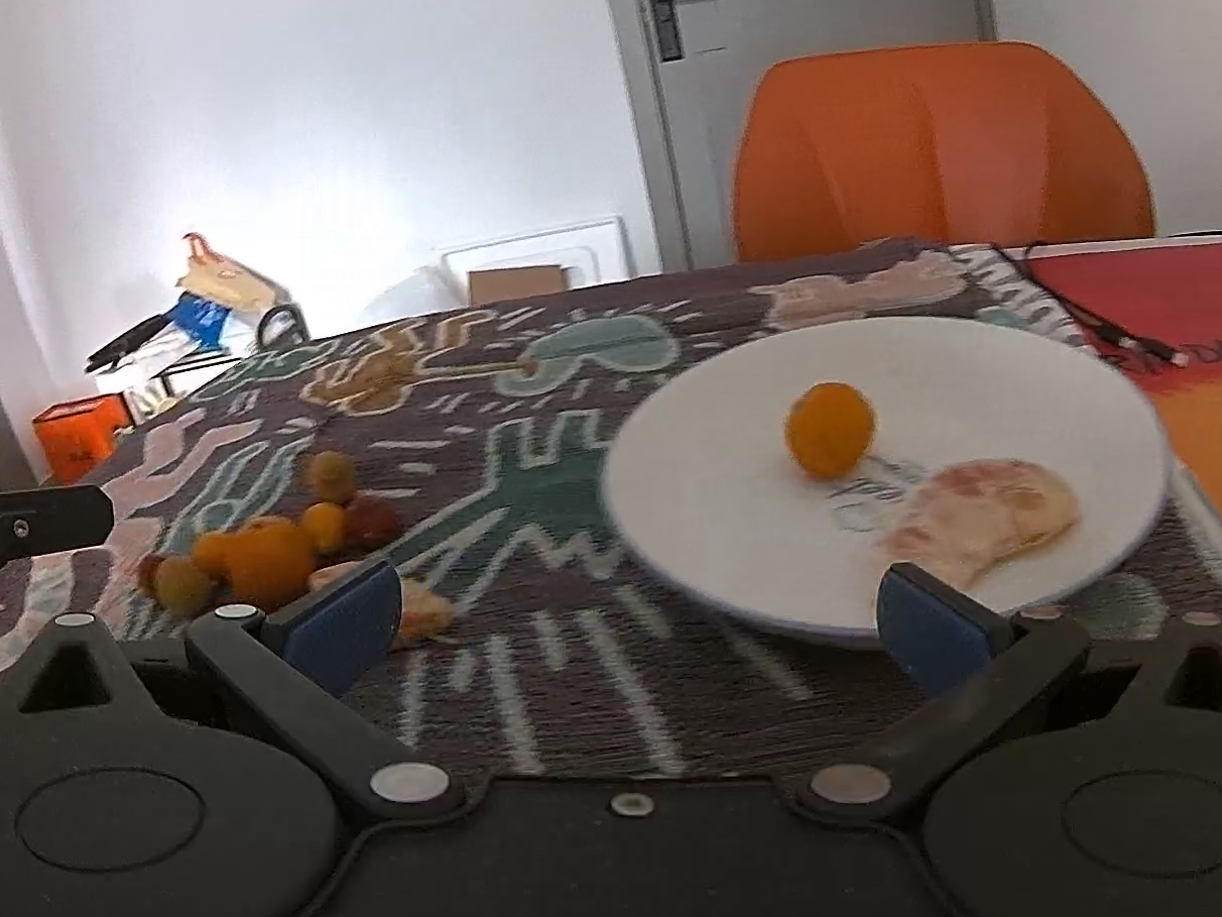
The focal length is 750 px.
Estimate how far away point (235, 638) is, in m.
0.078
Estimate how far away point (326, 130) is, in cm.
175.2
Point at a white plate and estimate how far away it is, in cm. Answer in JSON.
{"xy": [704, 491], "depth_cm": 28.7}
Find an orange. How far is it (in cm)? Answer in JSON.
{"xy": [833, 418], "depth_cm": 28.1}
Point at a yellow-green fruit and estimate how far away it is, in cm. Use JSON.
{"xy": [184, 586], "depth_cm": 28.6}
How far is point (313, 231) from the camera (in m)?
1.871
